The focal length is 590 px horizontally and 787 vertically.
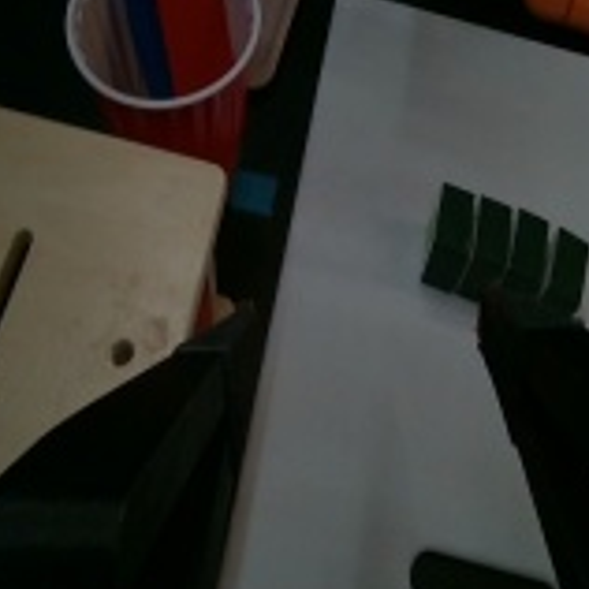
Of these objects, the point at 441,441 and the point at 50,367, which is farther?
the point at 441,441

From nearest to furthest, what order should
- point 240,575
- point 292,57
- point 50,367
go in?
point 50,367, point 240,575, point 292,57

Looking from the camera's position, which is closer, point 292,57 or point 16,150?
point 16,150

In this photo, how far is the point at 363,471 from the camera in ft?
1.008

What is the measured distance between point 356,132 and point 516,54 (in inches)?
5.53

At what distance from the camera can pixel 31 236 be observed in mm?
228

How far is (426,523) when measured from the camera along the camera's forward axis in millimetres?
300

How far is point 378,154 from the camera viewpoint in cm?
37.6

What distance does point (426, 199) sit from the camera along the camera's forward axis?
1.204ft

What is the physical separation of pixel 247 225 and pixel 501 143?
0.179 meters

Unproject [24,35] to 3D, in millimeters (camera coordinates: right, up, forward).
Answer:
(-181, 131, 394)

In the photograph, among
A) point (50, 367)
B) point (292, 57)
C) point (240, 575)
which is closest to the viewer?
point (50, 367)

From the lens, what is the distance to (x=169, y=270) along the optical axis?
0.727 ft

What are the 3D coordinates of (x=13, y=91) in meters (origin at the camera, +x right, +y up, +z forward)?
(-0.179, 0.098, 0.377)

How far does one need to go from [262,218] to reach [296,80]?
8.8 centimetres

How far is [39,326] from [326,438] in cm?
15.4

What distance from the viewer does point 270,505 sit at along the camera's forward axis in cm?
29.9

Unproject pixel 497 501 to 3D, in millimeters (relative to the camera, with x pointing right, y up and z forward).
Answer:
(107, -81, 306)

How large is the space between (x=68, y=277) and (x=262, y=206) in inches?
6.19

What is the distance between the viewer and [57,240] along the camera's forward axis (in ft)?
0.733

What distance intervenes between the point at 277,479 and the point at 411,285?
115 mm

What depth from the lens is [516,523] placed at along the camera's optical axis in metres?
0.303
